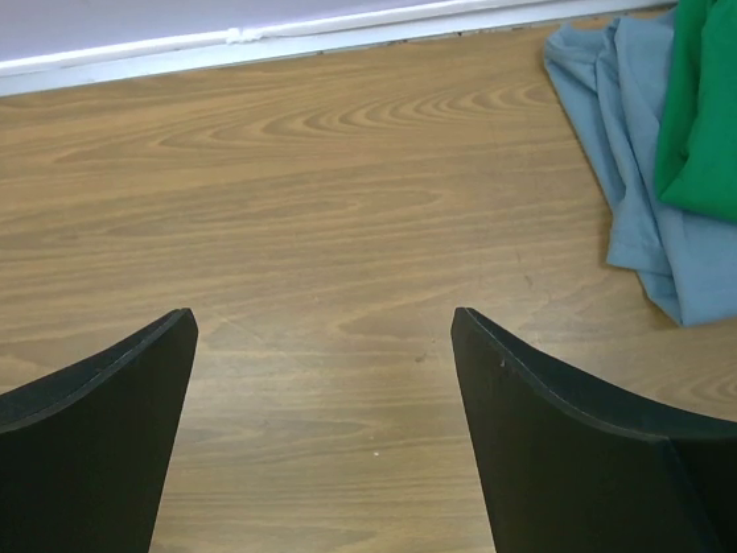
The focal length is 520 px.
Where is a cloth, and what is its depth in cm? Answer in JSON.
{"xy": [698, 264], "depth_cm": 33.9}
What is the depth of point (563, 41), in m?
0.399
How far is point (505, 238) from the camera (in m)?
0.392
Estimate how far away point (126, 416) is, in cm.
10.4
